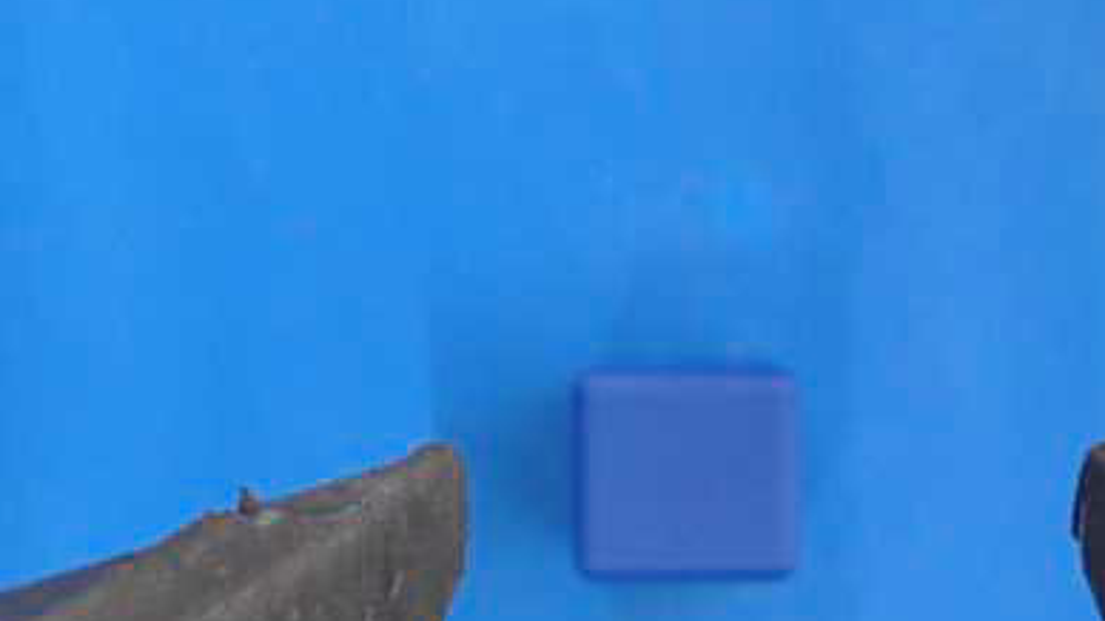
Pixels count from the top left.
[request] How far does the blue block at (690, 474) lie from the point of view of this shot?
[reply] 30.7 cm
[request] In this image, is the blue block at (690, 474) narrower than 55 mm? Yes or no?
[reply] yes
